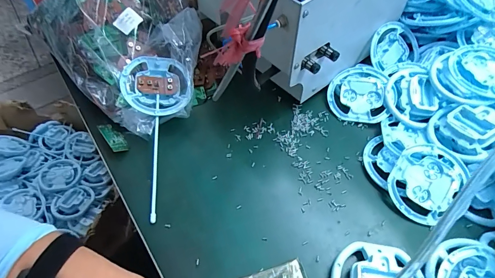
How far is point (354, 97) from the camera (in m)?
0.533
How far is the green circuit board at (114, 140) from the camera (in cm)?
49.7
